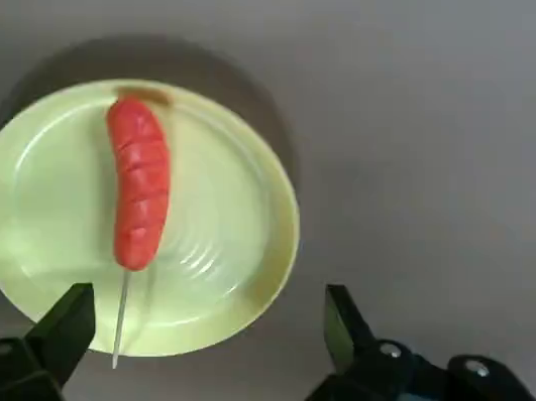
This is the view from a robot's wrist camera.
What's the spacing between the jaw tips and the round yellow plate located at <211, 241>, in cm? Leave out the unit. 9.1
